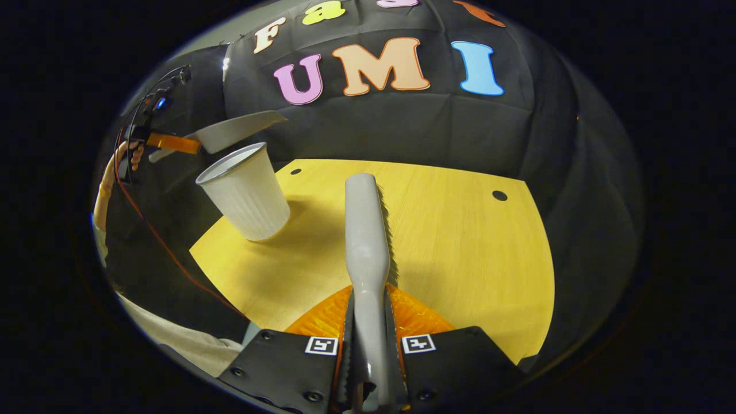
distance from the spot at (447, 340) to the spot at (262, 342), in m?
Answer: Close to 0.085 meters.
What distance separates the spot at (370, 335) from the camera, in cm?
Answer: I'd say 9.6 centimeters.
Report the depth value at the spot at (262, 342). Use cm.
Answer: I'd estimate 6.1 centimeters.
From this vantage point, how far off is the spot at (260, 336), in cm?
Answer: Around 6.5 centimeters.
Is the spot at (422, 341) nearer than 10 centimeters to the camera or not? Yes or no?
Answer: Yes.
